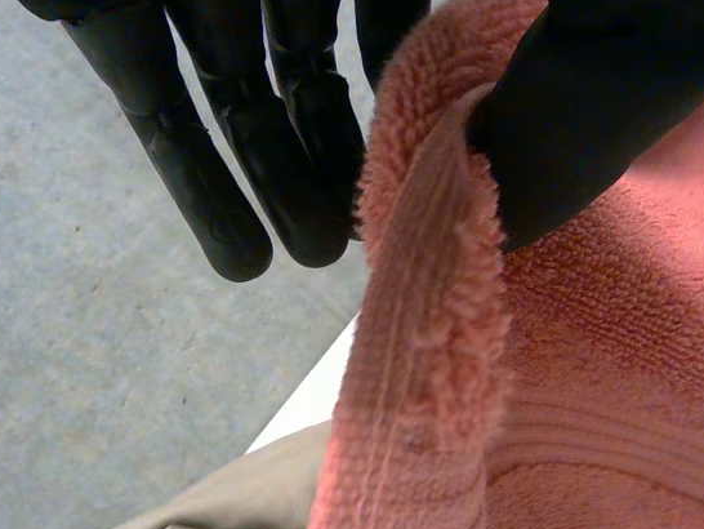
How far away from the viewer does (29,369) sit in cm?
54.9

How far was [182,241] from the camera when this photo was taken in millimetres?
613

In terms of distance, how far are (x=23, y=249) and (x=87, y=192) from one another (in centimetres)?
8.7

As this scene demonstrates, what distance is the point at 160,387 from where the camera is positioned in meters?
0.598

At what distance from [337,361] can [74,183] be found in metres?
0.361

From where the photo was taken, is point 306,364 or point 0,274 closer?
point 0,274

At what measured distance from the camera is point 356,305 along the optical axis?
2.285 ft

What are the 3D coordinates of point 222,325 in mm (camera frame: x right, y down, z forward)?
(-159, 75, 628)

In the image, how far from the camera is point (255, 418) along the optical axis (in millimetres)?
639

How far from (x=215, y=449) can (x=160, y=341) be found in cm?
14.9

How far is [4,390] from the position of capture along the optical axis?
1.770 ft

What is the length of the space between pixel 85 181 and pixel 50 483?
33.1cm

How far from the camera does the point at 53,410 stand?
21.88 inches

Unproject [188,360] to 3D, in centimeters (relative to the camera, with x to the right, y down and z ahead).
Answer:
(-19.5, 11.5, 61.1)

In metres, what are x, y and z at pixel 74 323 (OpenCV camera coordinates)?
(-0.305, 0.065, 0.566)

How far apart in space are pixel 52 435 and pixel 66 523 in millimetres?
98

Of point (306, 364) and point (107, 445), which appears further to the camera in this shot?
point (306, 364)

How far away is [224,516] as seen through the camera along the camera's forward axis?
0.208 metres

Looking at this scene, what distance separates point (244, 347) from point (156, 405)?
0.119 meters

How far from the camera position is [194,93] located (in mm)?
621
